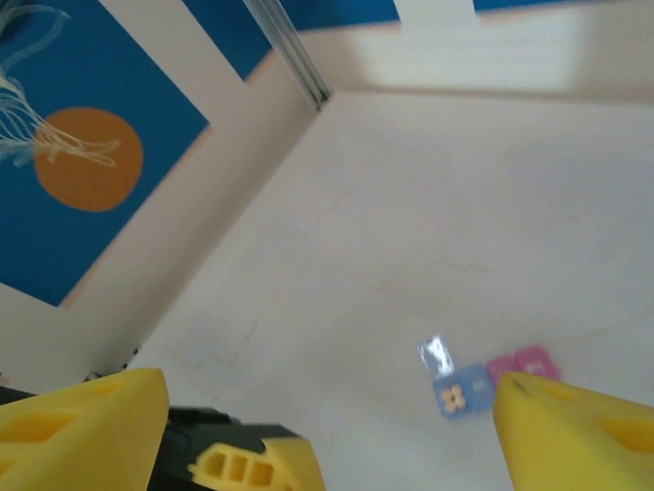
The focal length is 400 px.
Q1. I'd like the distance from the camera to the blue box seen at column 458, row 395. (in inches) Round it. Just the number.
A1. 16

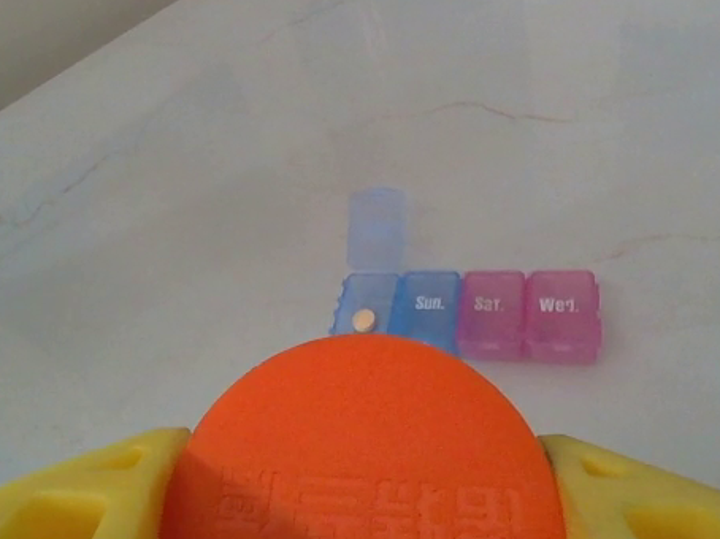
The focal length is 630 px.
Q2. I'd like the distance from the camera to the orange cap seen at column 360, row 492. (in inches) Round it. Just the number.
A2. 3

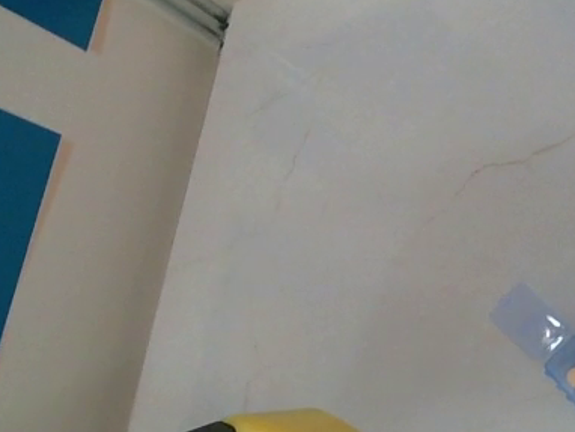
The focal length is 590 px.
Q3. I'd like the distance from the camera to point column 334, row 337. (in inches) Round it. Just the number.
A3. 18

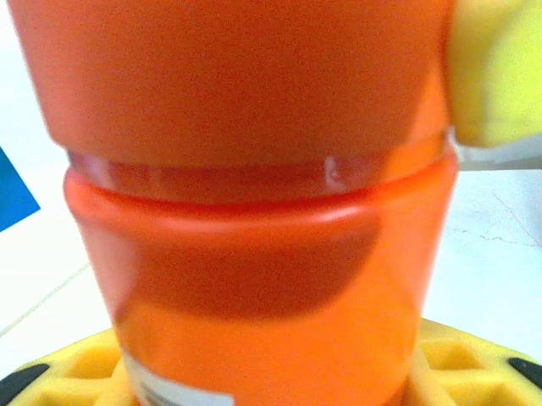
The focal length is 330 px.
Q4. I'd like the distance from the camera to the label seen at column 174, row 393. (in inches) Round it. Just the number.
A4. 2

